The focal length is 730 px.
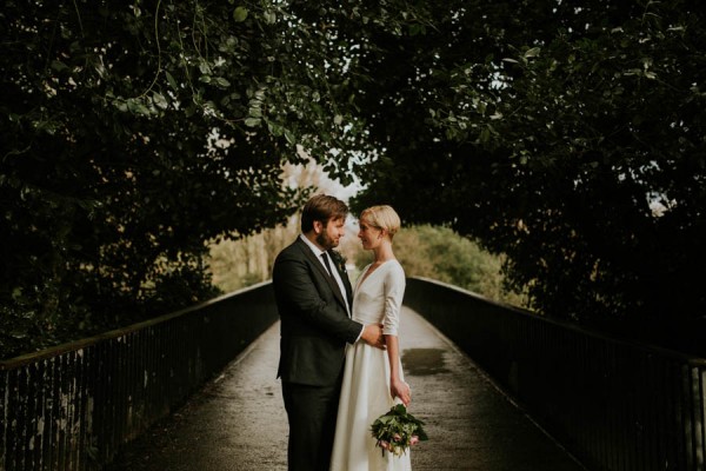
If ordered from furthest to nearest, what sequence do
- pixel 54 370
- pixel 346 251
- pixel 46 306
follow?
pixel 346 251 → pixel 46 306 → pixel 54 370

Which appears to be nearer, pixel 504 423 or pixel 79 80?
pixel 79 80

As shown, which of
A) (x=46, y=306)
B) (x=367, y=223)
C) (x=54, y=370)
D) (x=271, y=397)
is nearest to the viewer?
(x=367, y=223)

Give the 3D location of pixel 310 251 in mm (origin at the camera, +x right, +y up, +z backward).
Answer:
(-263, -97, -4453)

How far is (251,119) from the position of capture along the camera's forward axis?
5613 mm

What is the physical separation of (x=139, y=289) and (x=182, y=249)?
1.01m

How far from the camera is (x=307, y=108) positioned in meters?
6.47

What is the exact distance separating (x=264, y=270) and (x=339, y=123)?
2995cm

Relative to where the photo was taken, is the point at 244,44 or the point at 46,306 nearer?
the point at 244,44

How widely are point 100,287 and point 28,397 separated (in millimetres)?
7120

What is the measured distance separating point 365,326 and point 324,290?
341 mm

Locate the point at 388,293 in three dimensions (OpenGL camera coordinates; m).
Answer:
(0.21, -0.35, -4.32)

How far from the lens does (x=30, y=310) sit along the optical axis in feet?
23.2

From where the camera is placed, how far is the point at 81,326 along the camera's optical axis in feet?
29.1

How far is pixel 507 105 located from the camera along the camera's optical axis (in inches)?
255

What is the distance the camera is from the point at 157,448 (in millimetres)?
6770

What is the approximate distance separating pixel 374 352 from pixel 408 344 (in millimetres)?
11169

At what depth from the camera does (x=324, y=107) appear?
714 cm

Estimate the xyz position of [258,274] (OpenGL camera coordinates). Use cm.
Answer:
(-440, -183, -3372)

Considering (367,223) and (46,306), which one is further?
(46,306)

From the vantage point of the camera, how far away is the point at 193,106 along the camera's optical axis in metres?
5.91

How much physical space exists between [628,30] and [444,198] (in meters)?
5.40

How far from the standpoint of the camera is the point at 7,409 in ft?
14.7
